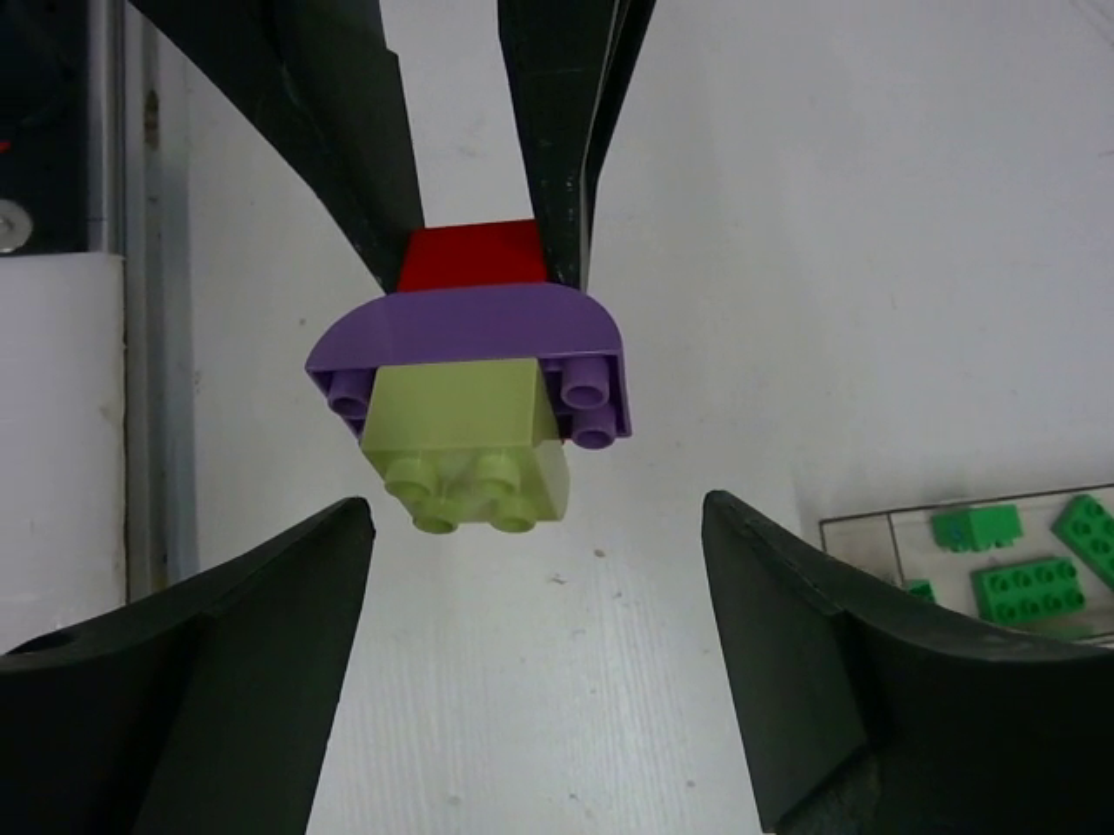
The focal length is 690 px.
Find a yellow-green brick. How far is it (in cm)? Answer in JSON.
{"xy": [462, 442], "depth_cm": 12.4}
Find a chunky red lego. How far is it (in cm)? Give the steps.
Position in the image: (477, 253)
Edges: (404, 260), (541, 250)
Size in the image = sqrt((541 - 404)^2 + (260 - 250)^2) = 137 px
True size: about 3.1 cm
Distance from the camera = focal length * true size / size in the image = 690 * 3.1 / 137 = 15.6 cm
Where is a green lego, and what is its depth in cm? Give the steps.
Position in the image: (1034, 590)
Edges: (1023, 564), (1034, 620)
Size in the image = sqrt((1034 - 1023)^2 + (620 - 564)^2) = 57 px
True size: about 3.2 cm
Distance from the camera = focal length * true size / size in the image = 690 * 3.2 / 57 = 38.7 cm
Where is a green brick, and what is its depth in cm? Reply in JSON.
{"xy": [1085, 526], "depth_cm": 41.5}
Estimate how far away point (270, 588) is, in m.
0.097
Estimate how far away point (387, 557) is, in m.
0.362
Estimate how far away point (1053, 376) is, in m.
0.448
